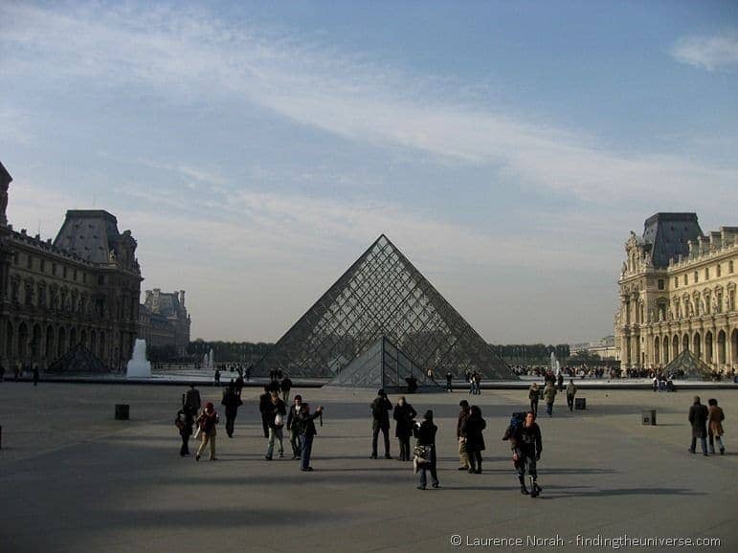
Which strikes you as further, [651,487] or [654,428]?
[654,428]

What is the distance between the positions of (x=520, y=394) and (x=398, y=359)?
4.63 m

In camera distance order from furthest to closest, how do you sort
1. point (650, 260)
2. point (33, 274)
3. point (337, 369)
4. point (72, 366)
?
point (650, 260), point (33, 274), point (72, 366), point (337, 369)

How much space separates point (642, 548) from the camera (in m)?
5.29

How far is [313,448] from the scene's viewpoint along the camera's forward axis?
10.9 meters

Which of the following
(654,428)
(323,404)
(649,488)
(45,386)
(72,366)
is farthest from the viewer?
(72,366)

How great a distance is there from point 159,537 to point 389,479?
3219 mm

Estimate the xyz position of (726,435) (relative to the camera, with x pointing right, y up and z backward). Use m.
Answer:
(6.24, -2.78, -13.10)

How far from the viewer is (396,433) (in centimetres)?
965

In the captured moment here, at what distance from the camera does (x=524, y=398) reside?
24.7 meters

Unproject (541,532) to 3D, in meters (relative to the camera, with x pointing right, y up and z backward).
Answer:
(1.31, -1.95, -5.72)

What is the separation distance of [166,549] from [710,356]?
6414 centimetres

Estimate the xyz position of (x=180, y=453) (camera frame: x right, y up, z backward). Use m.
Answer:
(-2.57, -2.40, -10.23)

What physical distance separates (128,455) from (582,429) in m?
8.43

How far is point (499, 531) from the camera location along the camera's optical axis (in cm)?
575

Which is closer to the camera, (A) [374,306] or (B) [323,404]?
(B) [323,404]

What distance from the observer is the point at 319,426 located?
14.1 m

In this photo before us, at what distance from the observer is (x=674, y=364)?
154ft

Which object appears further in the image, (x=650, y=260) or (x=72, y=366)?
(x=650, y=260)

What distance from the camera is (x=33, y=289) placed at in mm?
62375

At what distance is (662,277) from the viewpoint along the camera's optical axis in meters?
74.5

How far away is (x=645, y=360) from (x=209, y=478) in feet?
243

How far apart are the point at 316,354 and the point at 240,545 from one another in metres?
31.1
